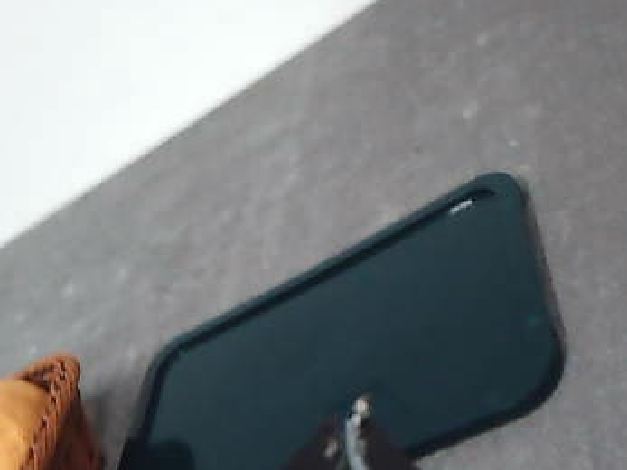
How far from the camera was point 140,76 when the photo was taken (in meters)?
0.834

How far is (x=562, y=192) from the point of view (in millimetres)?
405

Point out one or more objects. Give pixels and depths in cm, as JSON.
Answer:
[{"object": "dark tray", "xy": [369, 340], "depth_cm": 41.3}]

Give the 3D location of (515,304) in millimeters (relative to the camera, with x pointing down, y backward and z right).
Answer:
(31, -363, 91)

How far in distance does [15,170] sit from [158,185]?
22.1cm

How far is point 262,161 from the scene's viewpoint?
66.5cm

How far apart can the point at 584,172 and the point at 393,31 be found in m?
0.318

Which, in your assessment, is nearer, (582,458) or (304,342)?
(582,458)

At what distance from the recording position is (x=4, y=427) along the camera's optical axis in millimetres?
456

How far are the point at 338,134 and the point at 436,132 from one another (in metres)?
0.107

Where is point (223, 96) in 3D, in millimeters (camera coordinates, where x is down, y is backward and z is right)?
(-140, -840, -91)

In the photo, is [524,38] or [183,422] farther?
[524,38]

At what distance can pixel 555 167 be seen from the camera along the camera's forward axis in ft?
1.387

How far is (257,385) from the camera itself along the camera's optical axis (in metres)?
0.449

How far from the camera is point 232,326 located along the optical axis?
51.1 cm

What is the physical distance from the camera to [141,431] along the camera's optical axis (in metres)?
0.488

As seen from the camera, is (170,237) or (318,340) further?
(170,237)

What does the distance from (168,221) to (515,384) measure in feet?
1.424
